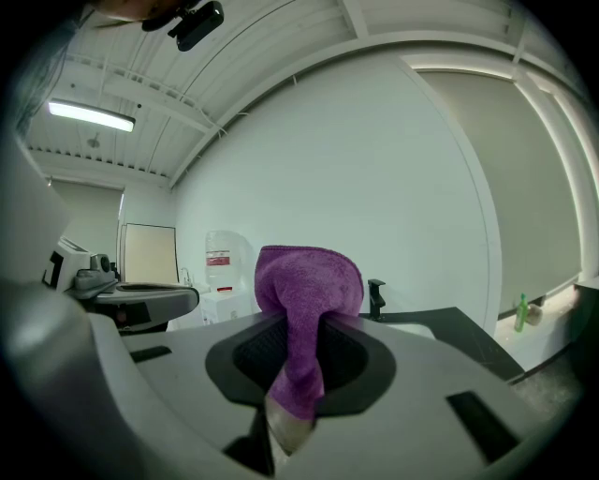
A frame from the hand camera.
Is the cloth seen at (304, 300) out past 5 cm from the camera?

Yes

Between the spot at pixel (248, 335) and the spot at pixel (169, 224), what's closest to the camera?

The spot at pixel (248, 335)

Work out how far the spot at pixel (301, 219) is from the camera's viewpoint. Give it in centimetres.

87.2 cm

